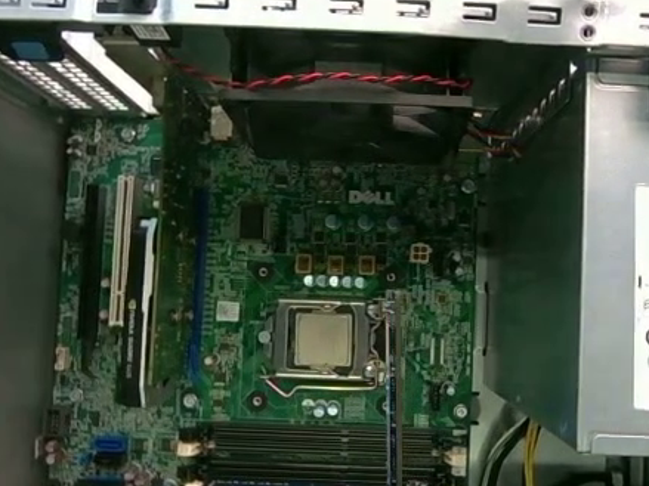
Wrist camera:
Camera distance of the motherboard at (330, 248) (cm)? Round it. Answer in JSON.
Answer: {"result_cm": 34}
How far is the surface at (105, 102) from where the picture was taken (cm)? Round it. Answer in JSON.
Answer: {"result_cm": 33}
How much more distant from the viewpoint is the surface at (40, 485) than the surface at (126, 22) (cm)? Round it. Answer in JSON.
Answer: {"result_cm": 13}
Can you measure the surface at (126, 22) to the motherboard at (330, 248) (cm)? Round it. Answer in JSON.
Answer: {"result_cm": 18}
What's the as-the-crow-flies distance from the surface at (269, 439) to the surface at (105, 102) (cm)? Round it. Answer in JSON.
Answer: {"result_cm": 21}
